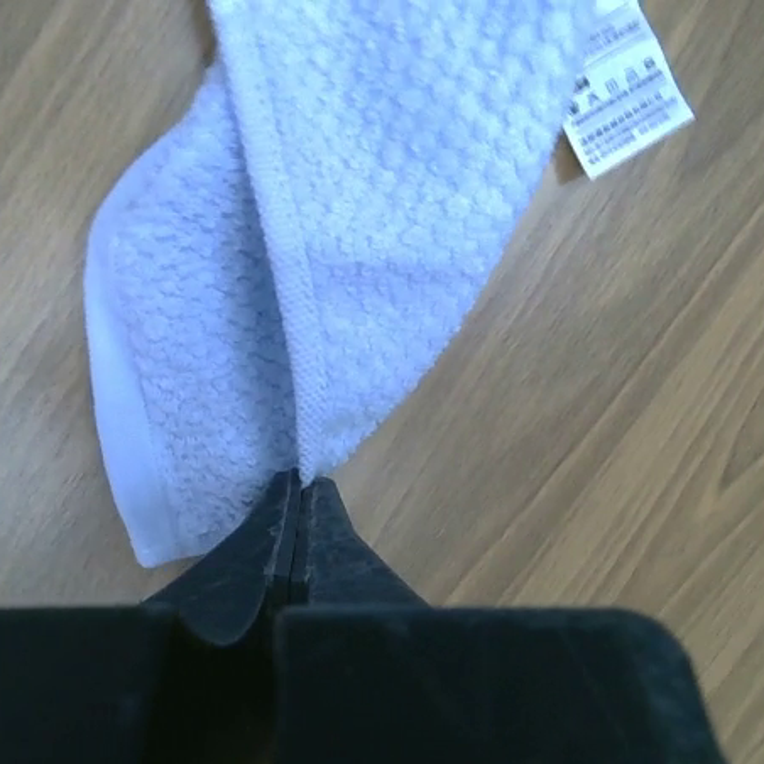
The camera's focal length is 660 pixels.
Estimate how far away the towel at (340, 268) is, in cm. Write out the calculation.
Physical span: about 7.0 cm
Edges: (138, 159), (455, 330)
Span in pixels = sqrt((455 - 138)^2 + (330 - 159)^2) = 360 px
Depth = focal length * physical span / span in pixels = 660 * 7.0 / 360 = 12.8 cm
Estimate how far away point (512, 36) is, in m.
0.119
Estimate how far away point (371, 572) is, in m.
0.090
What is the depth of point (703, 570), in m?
0.186
